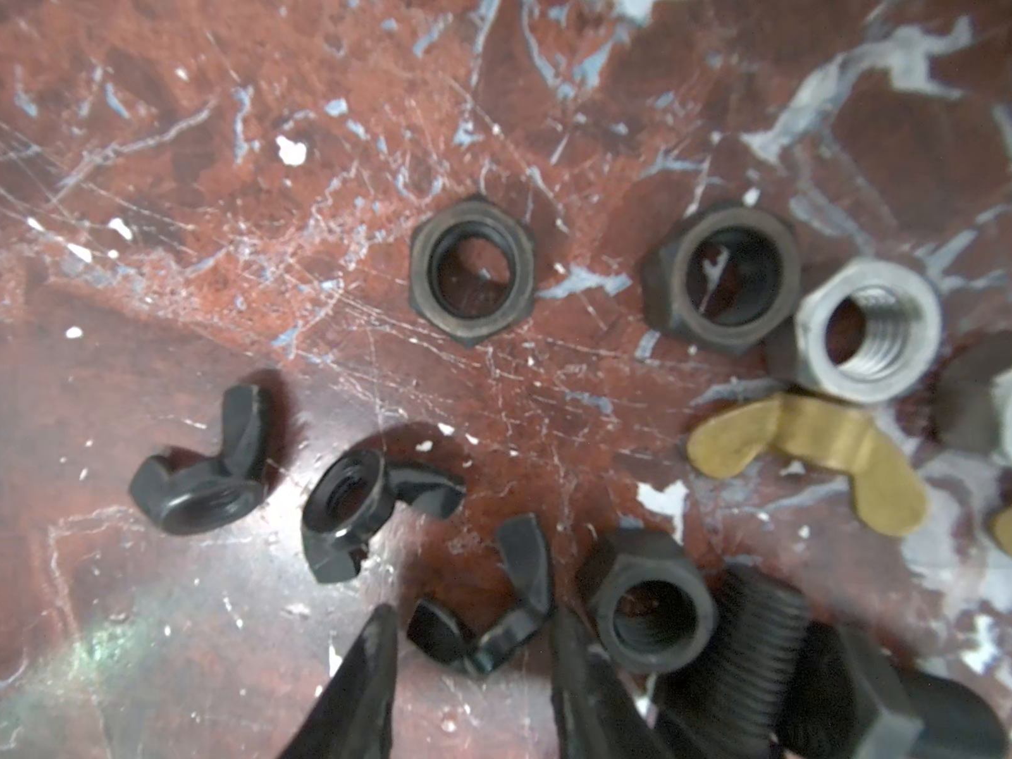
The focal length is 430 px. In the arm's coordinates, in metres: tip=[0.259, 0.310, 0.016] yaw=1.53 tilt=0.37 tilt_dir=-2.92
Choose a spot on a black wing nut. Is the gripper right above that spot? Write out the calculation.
Black wing nut: pixel (505, 642)
Spot straight below the gripper: (463, 627)
Gap right in the picture ≈ 0.009 m
Gap up in the picture ≈ 0.001 m
Picture right, in the arm's axes = (cos(yaw), sin(yaw)) = (cos(1.53), sin(1.53)) = (0.041, 0.999)
Picture up, in the arm's axes = (-sin(yaw), cos(yaw)) = (-0.999, 0.041)
Move = gap right × picture right + gap up × picture up = 0.009 × (0.041, 0.999) + 0.001 × (-0.999, 0.041) = (-0.001, 0.009) m
Goal = tip + move = (0.259, 0.310) + (-0.001, 0.009) = (0.258, 0.319) m
Distance to move = √((-0.001)² + 0.009²) = 0.009 m
Lined up (within 0.02 m)? 0.009 < 0.02, so yes
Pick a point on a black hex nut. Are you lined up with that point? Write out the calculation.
Black hex nut: pixel (649, 604)
Spot straight below the gripper: (463, 627)
Gap right in the picture ≈ 0.042 m
Gap up in the picture ≈ 0.003 m
Picture right, in the arm's axes = (cos(yaw), sin(yaw)) = (cos(1.53), sin(1.53)) = (0.041, 0.999)
Picture up, in the arm's axes = (-sin(yaw), cos(yaw)) = (-0.999, 0.041)
Move = gap right × picture right + gap up × picture up = 0.042 × (0.041, 0.999) + 0.003 × (-0.999, 0.041) = (-0.001, 0.042) m
Goal = tip + move = (0.259, 0.310) + (-0.001, 0.042) = (0.258, 0.352) m
Distance to move = √((-0.001)² + 0.042²) = 0.042 m
Lined up (within 0.02 m)? 0.042 ≥ 0.02, so no
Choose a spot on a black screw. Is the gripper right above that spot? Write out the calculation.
Black screw: pixel (750, 644)
Spot straight below the gripper: (463, 627)
Gap right in the picture ≈ 0.057 m
Gap up in the picture ≈ 0.003 m
Picture right, in the arm's axes = (cos(yaw), sin(yaw)) = (cos(1.53), sin(1.53)) = (0.041, 0.999)
Picture up, in the arm's axes = (-sin(yaw), cos(yaw)) = (-0.999, 0.041)
Move = gap right × picture right + gap up × picture up = 0.057 × (0.041, 0.999) + 0.003 × (-0.999, 0.041) = (-0.001, 0.057) m
Goal = tip + move = (0.259, 0.310) + (-0.001, 0.057) = (0.258, 0.367) m
Distance to move = √((-0.001)² + 0.057²) = 0.057 m
Lined up (within 0.02 m)? 0.057 ≥ 0.02, so no
